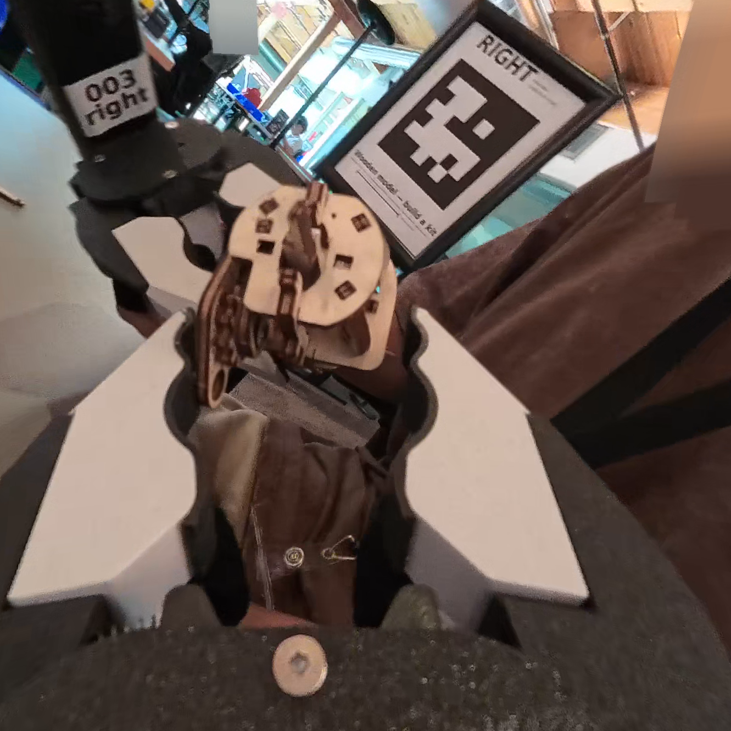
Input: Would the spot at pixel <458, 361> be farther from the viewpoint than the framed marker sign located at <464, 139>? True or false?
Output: False
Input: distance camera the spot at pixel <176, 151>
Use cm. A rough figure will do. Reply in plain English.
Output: Relative to the camera, the spot at pixel <176, 151> sits at a depth of 20 centimetres.
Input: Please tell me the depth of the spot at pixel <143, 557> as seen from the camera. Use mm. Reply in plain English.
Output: In camera coordinates, the spot at pixel <143, 557> has a depth of 61 millimetres.
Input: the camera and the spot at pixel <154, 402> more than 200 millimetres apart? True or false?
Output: False
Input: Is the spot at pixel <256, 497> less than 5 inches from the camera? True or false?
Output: False
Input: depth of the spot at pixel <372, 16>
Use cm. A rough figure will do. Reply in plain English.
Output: In camera coordinates, the spot at pixel <372, 16> has a depth of 325 centimetres.
